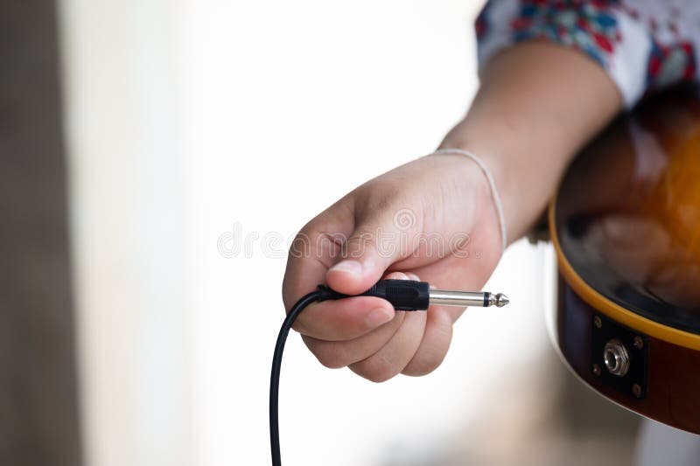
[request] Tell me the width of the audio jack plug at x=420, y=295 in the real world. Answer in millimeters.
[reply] 11 millimeters
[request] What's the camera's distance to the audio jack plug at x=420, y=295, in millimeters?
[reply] 406 millimeters
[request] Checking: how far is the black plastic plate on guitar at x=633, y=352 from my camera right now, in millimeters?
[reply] 413 millimeters
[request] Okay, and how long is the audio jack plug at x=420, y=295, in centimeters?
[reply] 8 centimeters
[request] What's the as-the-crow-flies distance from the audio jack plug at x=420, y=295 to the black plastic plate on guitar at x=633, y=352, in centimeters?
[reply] 9 centimeters
